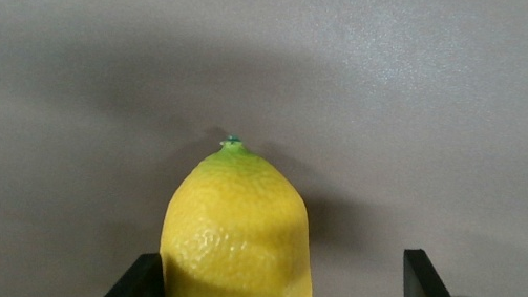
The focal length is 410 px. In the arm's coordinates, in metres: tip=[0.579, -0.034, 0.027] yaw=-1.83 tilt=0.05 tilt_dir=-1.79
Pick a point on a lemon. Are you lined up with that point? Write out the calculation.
Lemon: at (233, 238)
Where the gripper would land: (285, 256)
Offset right in the image ≈ -0.016 m
Offset up in the image ≈ 0.021 m
Image right, in the arm's axes = (cos(yaw), sin(yaw)) = (cos(-1.83), sin(-1.83)) = (-0.256, -0.967)
Image up, in the arm's axes = (-sin(yaw), cos(yaw)) = (0.967, -0.256)
Move = offset right * image right + offset up * image up = -0.016 * (-0.256, -0.967) + 0.021 * (0.967, -0.256) = (0.024, 0.010) m
Target = tip + move = (0.579, -0.034) + (0.024, 0.010) = (0.603, -0.024) m
Length of the move = sqrt(0.024^2 + 0.010^2) = 0.026 m
Lined up (within 0.02 m)? 0.026 >= 0.02, so no
